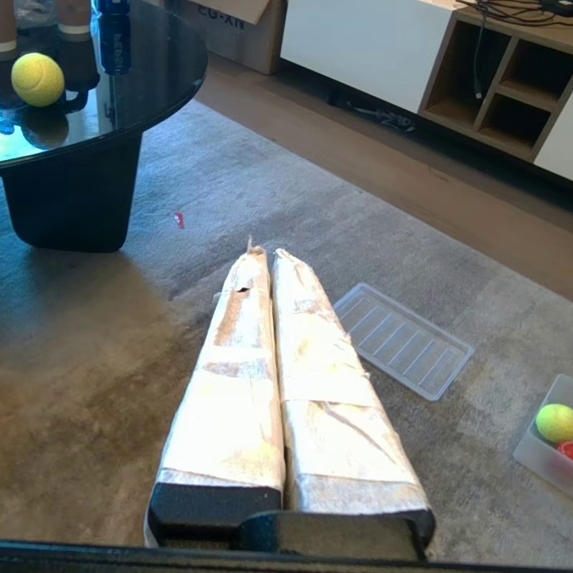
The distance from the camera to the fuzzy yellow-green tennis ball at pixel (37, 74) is 65.4 centimeters.
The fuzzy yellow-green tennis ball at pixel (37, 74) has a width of 6.5 centimeters.
